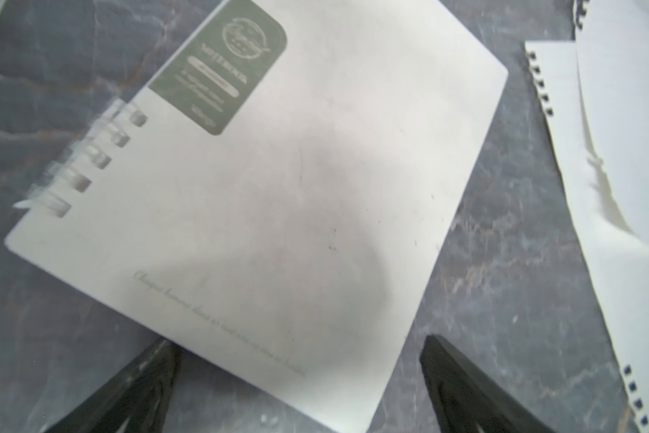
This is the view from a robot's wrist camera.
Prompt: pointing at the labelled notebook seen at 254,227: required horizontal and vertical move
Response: left by 1.8 cm; up by 3.1 cm

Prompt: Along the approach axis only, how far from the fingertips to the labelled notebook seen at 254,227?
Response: 3.5 cm

